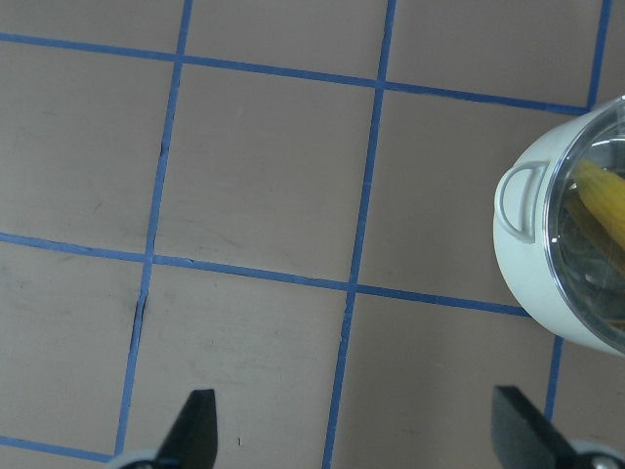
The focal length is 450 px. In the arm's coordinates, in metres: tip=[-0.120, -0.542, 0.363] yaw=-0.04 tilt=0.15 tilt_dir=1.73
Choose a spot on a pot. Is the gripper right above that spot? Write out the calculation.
Pot: at (561, 254)
Spot straight below the gripper: (336, 299)
Offset right in the picture: about 0.192 m
Offset up in the picture: about 0.049 m
Picture right, in the arm's axes = (cos(yaw), sin(yaw)) = (cos(-0.04), sin(-0.04)) = (0.999, -0.040)
Picture up, in the arm's axes = (-sin(yaw), cos(yaw)) = (0.040, 0.999)
Move = offset right * picture right + offset up * picture up = 0.192 * (0.999, -0.040) + 0.049 * (0.040, 0.999) = (0.194, 0.041) m
New position = tip + move = (-0.120, -0.542) + (0.194, 0.041) = (0.074, -0.501) m
Length of the move = sqrt(0.194^2 + 0.041^2) = 0.198 m
Lined up (within 0.02 m)? 0.198 >= 0.02, so no
